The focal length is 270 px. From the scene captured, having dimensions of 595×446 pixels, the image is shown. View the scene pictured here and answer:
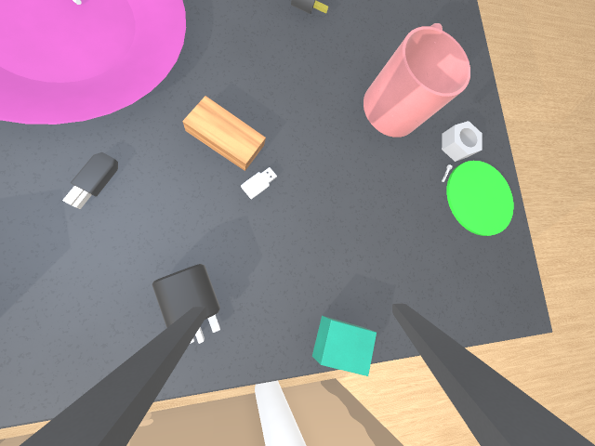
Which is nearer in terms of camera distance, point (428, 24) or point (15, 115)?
point (15, 115)

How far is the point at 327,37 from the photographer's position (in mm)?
325

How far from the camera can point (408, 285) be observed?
288mm

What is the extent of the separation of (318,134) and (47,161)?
249 mm

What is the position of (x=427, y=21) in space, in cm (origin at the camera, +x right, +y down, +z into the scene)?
(17.6, -27.3, 36.8)

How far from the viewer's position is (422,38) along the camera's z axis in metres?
0.269

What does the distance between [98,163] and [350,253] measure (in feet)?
0.794

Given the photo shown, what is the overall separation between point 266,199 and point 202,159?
72 mm

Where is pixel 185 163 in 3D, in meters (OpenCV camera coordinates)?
(-0.106, -0.056, 0.258)

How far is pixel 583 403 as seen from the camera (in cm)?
129.7

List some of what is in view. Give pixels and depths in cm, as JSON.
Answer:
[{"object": "block", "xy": [344, 346], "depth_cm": 23.4}, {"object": "plug", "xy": [187, 295], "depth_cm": 20.7}, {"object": "bolt", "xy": [446, 173], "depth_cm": 32.3}, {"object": "coaster", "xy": [480, 198], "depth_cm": 32.7}, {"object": "USB stick", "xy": [258, 182], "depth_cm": 26.3}, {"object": "mug", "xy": [403, 94], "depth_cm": 26.0}]

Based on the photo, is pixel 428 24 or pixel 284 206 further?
pixel 428 24

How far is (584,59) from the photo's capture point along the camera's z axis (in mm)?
1812

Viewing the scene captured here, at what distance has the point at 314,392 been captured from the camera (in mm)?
945

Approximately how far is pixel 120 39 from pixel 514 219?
481mm

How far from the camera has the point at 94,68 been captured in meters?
0.251

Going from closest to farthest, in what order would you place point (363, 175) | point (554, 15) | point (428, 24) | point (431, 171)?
point (363, 175) → point (431, 171) → point (428, 24) → point (554, 15)

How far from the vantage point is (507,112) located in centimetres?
154.7
